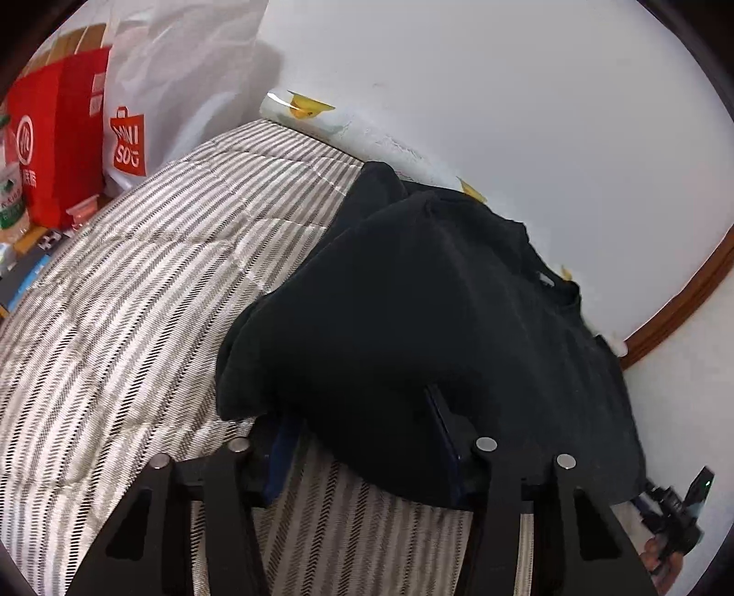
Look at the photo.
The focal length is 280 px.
Give the depth of the spot at pixel (466, 132) relative to the camera. Round it. Say it as you would aloud. -> thirty centimetres
Determine the distance from the spot at pixel (394, 107) to the spot at pixel (523, 474). Round it. Say it as you would aloud. -> thirty-nine centimetres
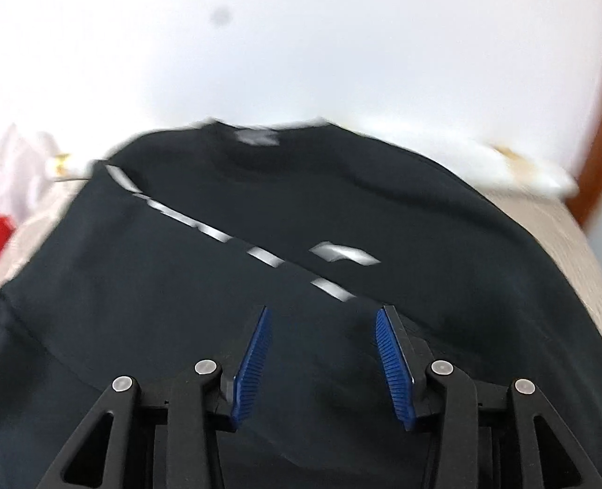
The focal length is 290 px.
Give the depth of the spot at pixel (213, 227) relative to the camera. Round it. Say it as you would aloud. -> twenty-nine centimetres
Determine the distance from the spot at pixel (454, 211) to the spot at pixel (278, 213). Round it. Say it as you would aloud. -> eighteen centimetres
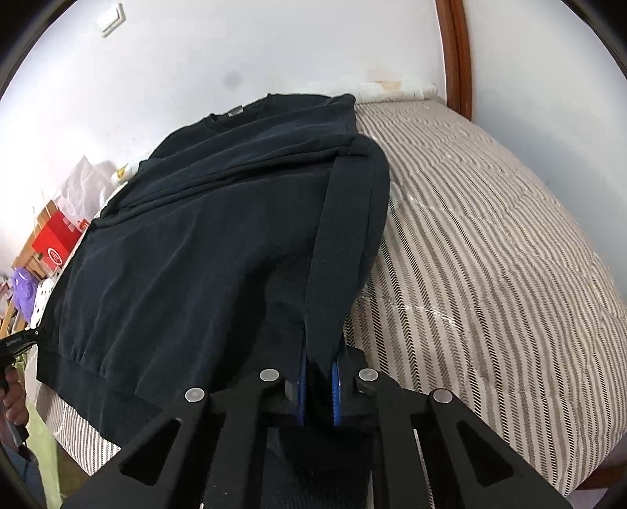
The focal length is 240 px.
Give the depth of the spot at pixel (442, 186) relative to the camera. Round it. Say it as you would aloud. -> twenty-one centimetres
Determine the distance from the spot at pixel (465, 116) to the spot at pixel (217, 352). Round it. Say it as you would aloud. -> sixty-nine centimetres
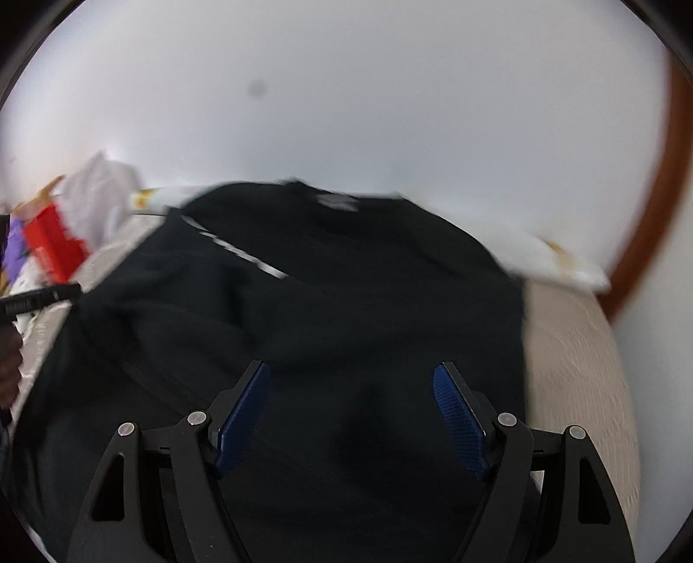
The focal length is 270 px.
Give the depth of the spot at pixel (320, 226) relative to the camera. Round it. Say it as you would aloud. -> thirty-eight centimetres
Determine the distance from the spot at pixel (434, 136) to the spot at pixel (444, 190). Round it. Say it as you would aloud. -> nine centimetres
